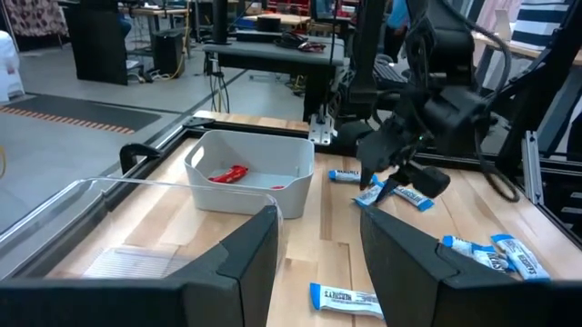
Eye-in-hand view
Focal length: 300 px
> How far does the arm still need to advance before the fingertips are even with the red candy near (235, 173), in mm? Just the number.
392
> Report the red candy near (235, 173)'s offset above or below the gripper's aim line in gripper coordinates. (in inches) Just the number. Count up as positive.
-5.4
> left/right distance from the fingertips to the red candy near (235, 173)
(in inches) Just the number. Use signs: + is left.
4.6
